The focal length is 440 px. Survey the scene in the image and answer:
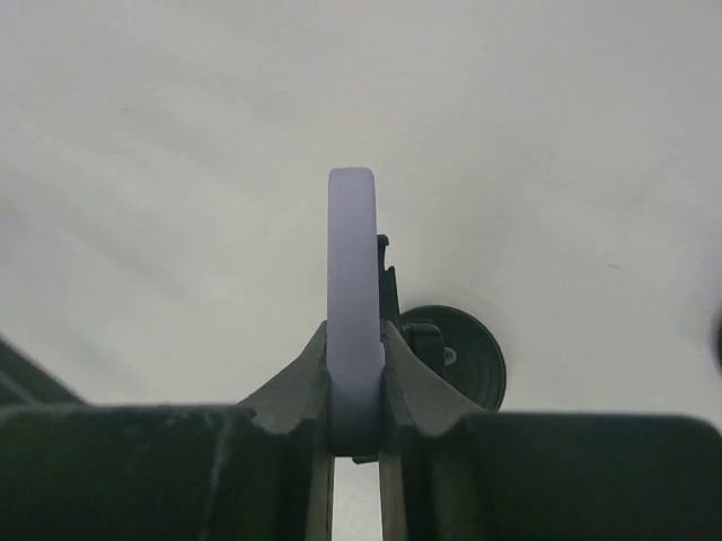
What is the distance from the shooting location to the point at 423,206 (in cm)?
41.5

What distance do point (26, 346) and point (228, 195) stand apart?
0.256 meters

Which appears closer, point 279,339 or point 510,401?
point 510,401

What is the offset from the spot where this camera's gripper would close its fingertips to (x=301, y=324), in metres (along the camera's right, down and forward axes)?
(-0.054, 0.026, 0.257)

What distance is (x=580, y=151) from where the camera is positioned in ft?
1.329

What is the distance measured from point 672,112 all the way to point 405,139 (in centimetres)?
24.6

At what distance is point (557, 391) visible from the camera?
1.185 ft

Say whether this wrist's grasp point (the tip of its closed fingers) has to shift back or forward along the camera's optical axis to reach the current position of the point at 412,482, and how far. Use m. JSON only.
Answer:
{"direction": "back", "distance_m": 0.095}

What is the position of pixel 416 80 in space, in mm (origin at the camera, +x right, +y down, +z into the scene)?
(56, -200, 447)

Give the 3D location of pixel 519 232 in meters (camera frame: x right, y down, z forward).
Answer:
(0.142, -0.040, 0.396)

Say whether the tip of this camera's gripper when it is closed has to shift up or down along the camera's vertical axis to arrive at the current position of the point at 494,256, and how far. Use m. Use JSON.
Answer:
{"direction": "up", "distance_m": 0.036}

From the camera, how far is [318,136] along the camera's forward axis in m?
0.448

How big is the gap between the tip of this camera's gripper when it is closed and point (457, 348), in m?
0.222

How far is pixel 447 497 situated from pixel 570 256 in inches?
15.18

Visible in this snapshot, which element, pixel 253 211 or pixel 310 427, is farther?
pixel 253 211

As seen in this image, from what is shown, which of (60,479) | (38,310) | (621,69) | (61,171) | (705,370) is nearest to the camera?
(60,479)

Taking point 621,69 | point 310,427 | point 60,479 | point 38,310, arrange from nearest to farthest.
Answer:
point 60,479 → point 310,427 → point 621,69 → point 38,310

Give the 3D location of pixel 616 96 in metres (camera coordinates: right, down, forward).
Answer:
(0.240, -0.171, 0.412)

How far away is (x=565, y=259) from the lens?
15.14 inches

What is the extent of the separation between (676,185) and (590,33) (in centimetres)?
17.4

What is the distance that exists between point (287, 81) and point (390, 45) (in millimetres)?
116

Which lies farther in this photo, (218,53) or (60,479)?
(218,53)

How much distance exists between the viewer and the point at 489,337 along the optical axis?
0.355 m

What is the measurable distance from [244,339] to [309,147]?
0.663 feet

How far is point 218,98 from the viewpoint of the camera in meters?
0.476

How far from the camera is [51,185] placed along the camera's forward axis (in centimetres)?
48.1

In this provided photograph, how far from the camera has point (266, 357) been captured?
1.324ft
